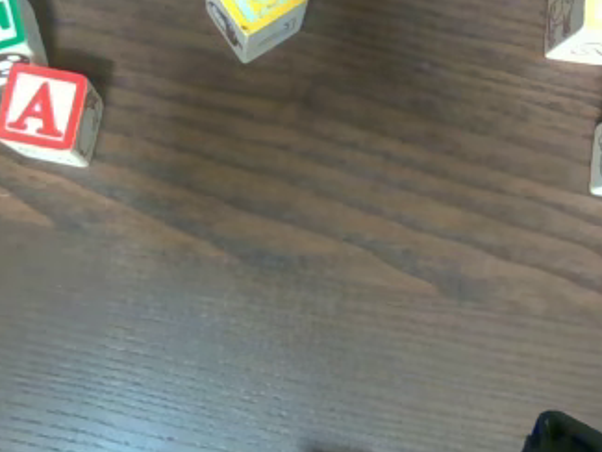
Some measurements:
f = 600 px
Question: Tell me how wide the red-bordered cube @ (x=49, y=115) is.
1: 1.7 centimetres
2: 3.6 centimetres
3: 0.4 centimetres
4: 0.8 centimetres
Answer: 2

